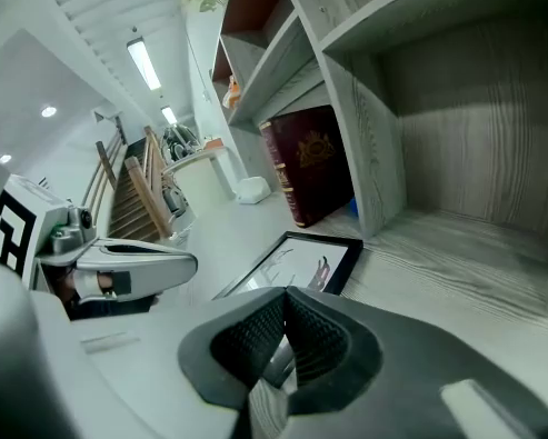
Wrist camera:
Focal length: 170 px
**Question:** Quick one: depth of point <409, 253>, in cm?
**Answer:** 17.7 centimetres.

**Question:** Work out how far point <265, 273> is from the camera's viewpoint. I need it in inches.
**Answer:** 9.9 inches.

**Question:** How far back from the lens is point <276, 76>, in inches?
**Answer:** 12.1 inches.

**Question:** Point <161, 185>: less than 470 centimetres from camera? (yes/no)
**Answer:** Yes.

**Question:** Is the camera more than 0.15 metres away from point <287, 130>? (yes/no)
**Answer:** Yes.

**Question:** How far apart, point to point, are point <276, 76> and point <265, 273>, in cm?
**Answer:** 41.2 centimetres.

